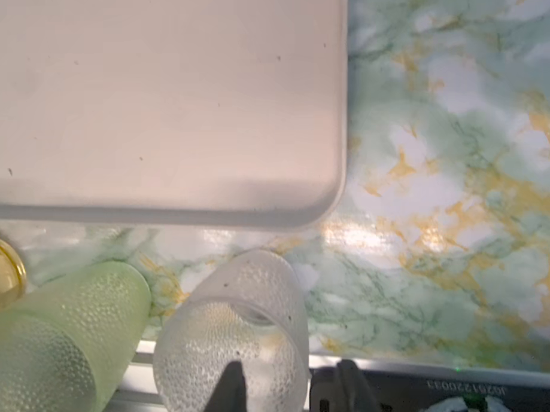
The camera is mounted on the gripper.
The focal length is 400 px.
(1) Checking: how far is the spot at pixel [535, 104] from my camera right now (metres)? Tell me briefly.
Solution: The range from the camera to the spot at pixel [535, 104] is 0.211 metres.
(2) How far away does the spot at pixel [159, 240] sit from the point where this was shot (metres)? Tell me briefly.
Solution: From the lens, the spot at pixel [159, 240] is about 0.273 metres away.
(3) The spot at pixel [501, 131] further away than the spot at pixel [507, 405]?
Solution: Nope.
(4) How far is the spot at pixel [61, 245] from me, looking through this camera (metres)? Tell me briefly.
Solution: The distance between the lens and the spot at pixel [61, 245] is 0.287 metres.
